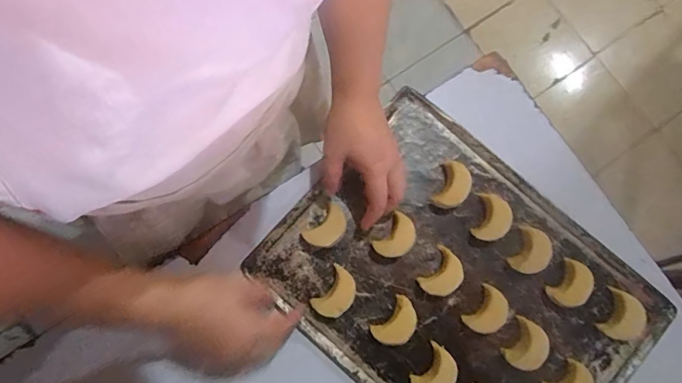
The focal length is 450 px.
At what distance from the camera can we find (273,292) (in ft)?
1.844

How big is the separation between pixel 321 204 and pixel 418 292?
166 mm

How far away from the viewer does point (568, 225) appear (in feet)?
1.923

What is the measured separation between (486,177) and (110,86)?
49.4 cm

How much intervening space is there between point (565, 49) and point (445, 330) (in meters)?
1.264

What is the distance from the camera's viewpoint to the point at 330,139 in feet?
1.666

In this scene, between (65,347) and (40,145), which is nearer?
(40,145)

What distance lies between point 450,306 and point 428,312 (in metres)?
0.030

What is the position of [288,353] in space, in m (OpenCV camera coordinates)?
(-0.066, 0.202, 0.560)

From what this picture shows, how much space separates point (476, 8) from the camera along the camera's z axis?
4.952ft

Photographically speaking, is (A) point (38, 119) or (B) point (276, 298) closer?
(A) point (38, 119)

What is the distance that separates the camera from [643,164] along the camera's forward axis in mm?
1484

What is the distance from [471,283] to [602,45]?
125.9cm

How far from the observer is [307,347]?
56.1cm

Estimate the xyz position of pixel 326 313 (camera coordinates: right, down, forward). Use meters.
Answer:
(-0.018, 0.145, 0.536)

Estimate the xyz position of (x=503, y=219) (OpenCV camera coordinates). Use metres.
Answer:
(0.205, 0.036, 0.564)

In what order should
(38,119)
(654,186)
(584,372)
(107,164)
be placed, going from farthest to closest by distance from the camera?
1. (654,186)
2. (584,372)
3. (107,164)
4. (38,119)

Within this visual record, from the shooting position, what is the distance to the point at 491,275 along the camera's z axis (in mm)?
586

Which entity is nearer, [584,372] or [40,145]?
[40,145]

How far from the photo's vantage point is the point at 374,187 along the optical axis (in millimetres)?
506

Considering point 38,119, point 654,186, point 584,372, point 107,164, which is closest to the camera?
point 38,119

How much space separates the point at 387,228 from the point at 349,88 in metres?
0.197

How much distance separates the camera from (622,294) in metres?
0.557
